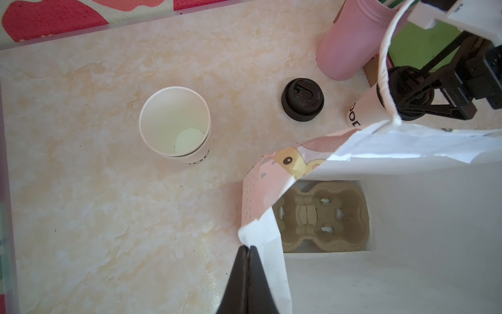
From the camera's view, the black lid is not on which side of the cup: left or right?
Left

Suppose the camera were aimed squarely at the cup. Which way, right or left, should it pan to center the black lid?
Right

